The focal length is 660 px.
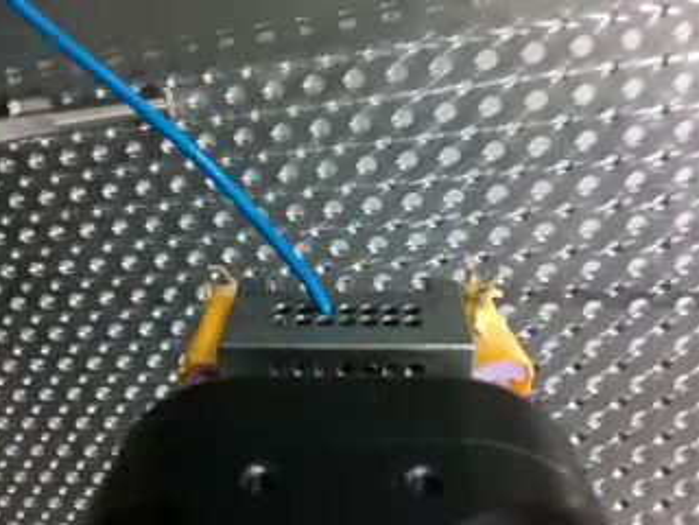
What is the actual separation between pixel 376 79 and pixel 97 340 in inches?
9.36

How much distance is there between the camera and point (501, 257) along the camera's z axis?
1.123ft

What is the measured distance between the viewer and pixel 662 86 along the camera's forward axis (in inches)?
11.93

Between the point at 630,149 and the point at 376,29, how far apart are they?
0.134m

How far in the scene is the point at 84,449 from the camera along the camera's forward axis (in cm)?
44.4

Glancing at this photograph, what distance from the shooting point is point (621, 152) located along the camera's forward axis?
315mm

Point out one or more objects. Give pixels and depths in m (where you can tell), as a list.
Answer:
- blue cable (180, 143)
- black connector (344, 337): 0.109 m

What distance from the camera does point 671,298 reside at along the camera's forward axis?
328 millimetres

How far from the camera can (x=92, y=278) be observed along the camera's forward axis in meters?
0.403

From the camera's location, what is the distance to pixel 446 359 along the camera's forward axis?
0.108m

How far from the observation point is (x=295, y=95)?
34.3 cm

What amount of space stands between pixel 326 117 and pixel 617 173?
0.480 ft

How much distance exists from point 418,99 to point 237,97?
96 millimetres

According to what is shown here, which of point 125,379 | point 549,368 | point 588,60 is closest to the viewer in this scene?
point 588,60

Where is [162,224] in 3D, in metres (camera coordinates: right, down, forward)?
(-0.108, -0.022, 0.383)

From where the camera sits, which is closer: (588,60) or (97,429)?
(588,60)

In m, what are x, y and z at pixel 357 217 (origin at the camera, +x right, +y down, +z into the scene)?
(0.004, -0.024, 0.354)
